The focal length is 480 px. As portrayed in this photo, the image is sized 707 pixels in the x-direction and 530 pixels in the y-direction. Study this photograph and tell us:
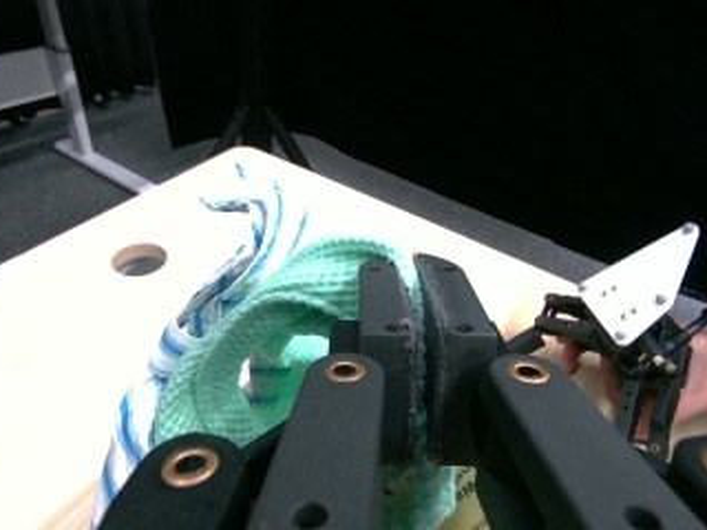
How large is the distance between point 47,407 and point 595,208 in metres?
0.907

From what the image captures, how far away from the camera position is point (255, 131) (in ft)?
5.214

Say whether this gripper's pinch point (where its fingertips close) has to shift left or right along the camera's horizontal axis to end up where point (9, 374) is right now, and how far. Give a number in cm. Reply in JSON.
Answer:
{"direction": "left", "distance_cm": 26.1}

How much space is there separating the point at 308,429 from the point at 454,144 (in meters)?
1.036

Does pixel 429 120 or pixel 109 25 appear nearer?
pixel 429 120

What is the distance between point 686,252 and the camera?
11.62 inches

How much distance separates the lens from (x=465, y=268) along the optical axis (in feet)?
1.690

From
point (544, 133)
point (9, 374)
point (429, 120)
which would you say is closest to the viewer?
point (9, 374)

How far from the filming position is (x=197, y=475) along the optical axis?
0.180 feet

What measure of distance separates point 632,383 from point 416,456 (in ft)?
1.033

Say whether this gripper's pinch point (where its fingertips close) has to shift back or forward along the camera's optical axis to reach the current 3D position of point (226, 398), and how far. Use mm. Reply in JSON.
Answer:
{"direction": "forward", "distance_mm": 26}

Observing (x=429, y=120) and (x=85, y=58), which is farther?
(x=85, y=58)

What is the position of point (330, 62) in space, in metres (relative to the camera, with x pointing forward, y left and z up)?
(1.173, 0.056, 0.495)

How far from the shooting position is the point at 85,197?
5.239 feet

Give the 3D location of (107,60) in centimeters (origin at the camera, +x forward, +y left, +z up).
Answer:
(205.1, 104.6, 87.0)

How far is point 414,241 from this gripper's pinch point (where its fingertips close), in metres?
0.430

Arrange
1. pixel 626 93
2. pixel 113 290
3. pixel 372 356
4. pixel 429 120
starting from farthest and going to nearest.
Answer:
1. pixel 429 120
2. pixel 626 93
3. pixel 113 290
4. pixel 372 356

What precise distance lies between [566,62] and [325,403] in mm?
936

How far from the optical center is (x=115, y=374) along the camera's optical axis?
14.25 inches

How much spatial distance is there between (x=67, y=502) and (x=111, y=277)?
0.664ft

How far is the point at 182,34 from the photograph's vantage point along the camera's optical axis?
4.587ft

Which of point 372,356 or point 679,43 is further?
point 679,43

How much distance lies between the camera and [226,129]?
1.576m

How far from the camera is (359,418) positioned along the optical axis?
0.203 ft

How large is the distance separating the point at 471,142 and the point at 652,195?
0.356 m

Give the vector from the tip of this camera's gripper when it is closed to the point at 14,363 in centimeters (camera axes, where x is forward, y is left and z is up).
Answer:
(24.5, 26.3, -6.5)

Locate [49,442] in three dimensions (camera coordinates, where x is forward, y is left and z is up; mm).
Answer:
(317, 199, -117)
